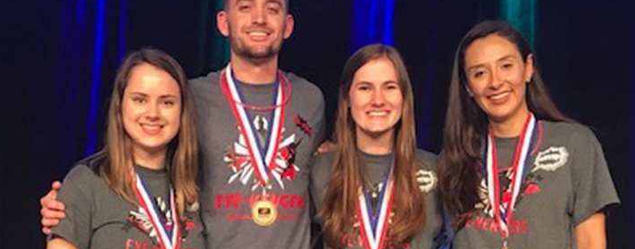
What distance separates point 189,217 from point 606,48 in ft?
8.37

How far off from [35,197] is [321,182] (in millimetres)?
2047

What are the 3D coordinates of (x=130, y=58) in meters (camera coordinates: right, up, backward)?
(-0.61, 0.22, -3.65)

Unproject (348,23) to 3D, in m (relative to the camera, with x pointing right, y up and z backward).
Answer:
(0.15, 0.48, -5.34)

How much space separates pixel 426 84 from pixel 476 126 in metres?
1.52

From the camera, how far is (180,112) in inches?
142

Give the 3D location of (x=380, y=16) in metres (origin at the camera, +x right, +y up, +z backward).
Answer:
(0.30, 0.52, -5.33)

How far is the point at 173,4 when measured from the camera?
533 centimetres

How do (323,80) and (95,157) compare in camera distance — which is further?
(323,80)

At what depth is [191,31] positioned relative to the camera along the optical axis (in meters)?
5.32

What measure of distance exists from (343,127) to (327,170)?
17 cm

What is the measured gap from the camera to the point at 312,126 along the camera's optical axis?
12.8ft

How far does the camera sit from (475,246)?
3.58 metres

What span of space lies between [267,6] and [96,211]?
37.5 inches

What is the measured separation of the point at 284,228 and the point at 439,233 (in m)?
0.52

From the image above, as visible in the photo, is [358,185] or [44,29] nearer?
[358,185]

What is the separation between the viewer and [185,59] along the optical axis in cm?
531

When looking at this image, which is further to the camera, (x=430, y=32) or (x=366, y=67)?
(x=430, y=32)

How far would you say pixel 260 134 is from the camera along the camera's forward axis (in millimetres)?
3753

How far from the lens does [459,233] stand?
3646mm

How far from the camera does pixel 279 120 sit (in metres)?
3.83
